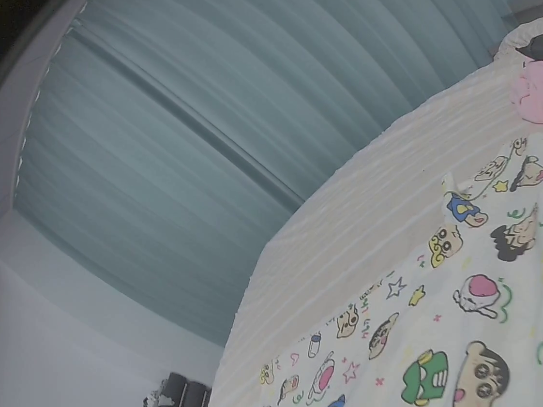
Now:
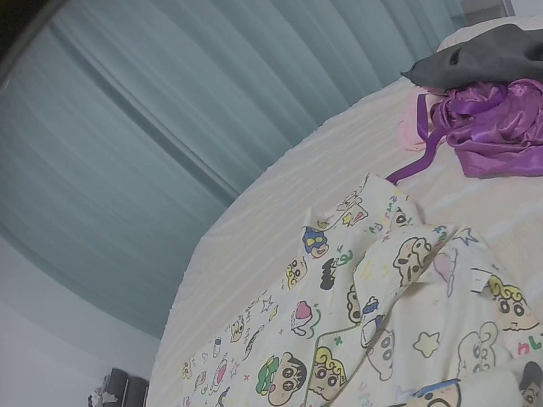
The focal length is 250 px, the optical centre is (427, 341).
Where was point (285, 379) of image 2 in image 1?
[479, 381]
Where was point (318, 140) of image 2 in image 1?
[395, 136]
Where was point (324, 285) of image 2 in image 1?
[505, 256]
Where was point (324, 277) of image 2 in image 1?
[499, 247]
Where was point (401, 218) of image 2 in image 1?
out of view
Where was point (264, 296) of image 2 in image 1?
[391, 279]
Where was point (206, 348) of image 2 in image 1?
[297, 347]
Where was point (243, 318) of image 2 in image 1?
[356, 307]
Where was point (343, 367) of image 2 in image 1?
out of view
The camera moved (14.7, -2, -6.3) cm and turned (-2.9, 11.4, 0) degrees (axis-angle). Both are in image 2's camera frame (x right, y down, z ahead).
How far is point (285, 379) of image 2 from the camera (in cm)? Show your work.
Same point in image 1: (479, 381)
Lens distortion: too large to triangulate
Depth ~ 23.5 cm
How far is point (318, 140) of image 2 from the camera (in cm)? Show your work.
Same point in image 1: (395, 136)
Lens distortion: too large to triangulate
Depth ~ 69.1 cm
